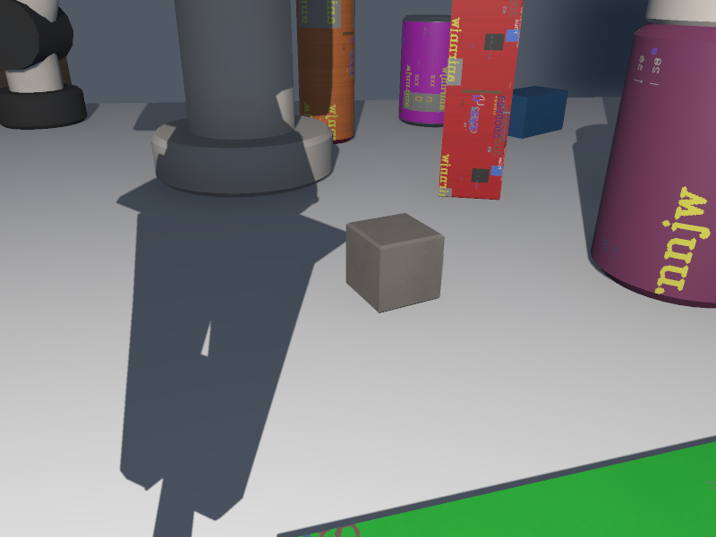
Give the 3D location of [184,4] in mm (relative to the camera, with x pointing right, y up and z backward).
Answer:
(-116, 176, -386)

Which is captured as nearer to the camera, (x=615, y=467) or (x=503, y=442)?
(x=615, y=467)

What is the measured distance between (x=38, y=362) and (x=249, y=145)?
21.9cm

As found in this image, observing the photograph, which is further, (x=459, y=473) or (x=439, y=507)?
(x=459, y=473)

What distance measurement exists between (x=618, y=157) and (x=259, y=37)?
9.71 inches

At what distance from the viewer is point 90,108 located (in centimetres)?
70.6

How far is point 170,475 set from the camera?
172 mm

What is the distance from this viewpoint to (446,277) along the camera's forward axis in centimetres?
29.5

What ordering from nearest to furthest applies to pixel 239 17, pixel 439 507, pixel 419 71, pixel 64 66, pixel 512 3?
pixel 439 507 → pixel 512 3 → pixel 239 17 → pixel 419 71 → pixel 64 66

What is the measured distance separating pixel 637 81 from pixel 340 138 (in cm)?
32.7

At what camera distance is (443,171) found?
1.325 ft

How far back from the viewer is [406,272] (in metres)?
0.26

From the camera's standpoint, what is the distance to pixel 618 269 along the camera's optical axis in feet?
0.92

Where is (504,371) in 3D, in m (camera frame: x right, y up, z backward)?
(0.056, -0.040, -0.222)

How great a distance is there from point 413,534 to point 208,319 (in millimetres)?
144

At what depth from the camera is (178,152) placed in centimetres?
39.8

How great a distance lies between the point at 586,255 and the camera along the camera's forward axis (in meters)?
0.32

